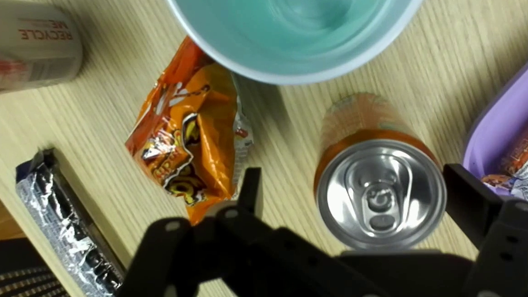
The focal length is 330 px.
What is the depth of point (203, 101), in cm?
18.3
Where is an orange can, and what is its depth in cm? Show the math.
Position in the image: (380, 214)
Endpoints: (323, 218), (418, 138)
Apparent size = √((418 − 323)² + (218 − 138)²) = 124 px
True size ≈ 5.3 cm
Distance = focal length × true size ÷ apparent size = 330 × 5.3 ÷ 124 = 14.1 cm
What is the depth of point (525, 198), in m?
0.22
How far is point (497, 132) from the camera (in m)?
0.22
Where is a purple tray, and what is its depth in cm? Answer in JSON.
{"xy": [508, 113], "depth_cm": 22.0}
